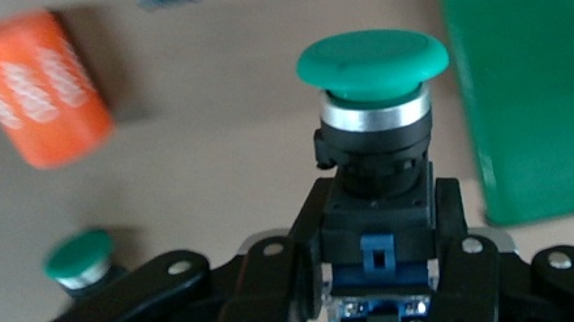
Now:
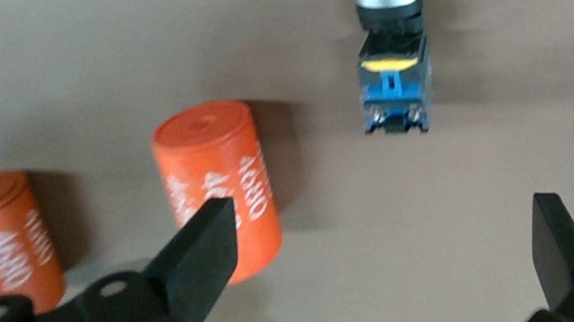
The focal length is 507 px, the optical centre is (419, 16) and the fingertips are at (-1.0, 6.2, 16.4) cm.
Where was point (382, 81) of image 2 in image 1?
out of view
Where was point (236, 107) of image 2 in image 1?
[40, 14]
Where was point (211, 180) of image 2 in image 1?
[15, 70]
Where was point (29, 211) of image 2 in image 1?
out of view
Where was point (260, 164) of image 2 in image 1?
[69, 59]
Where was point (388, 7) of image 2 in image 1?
out of view
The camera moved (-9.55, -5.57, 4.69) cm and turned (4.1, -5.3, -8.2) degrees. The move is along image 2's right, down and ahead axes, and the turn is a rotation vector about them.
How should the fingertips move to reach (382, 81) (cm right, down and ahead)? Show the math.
In image 1: out of view, so can't triangulate
Depth by eye: about 22.0 cm
Right of the camera = (x - centre x) * depth / focal length = (382 - 419) * 22.0 / 507 = -1.6 cm
Down from the camera = (y - centre y) * depth / focal length = (81 - 16) * 22.0 / 507 = 2.8 cm
Offset = (right, down, depth) - fingertips = (-1.6, 2.8, 22.0) - (-1.0, 6.2, 16.4) = (-0.6, -3.4, 5.6) cm
Would the fingertips close on that exact spot? no
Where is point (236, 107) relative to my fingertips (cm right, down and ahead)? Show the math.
In image 1: (40, 14)
Lens distortion: small
Without the rotation = (40, 14) rotated by (-4.1, 5.3, 8.2) degrees = (110, 2)
Parallax in x = 110 - 236 = -126 px
Pixels from centre = 110 - 419 = -309 px
Depth = (focal length * move right - pixels from centre * move ahead) / parallax = (507 * (-9.55) - (-309) * 4.69) / (-126) = (-4841.85 - (-1449.21)) / (-126) = -3392.64 / (-126) = 26.9 cm
Right of the camera = (x - centre x) * depth / focal length = (236 - 419) * 26.9 / 507 = -9.7 cm
Down from the camera = (y - centre y) * depth / focal length = (107 - 16) * 26.9 / 507 = 4.8 cm
Offset = (right, down, depth) - fingertips = (-9.7, 4.8, 26.9) - (-1.0, 6.2, 16.4) = (-8.7, -1.4, 10.5) cm
Would the fingertips close on that exact spot? no
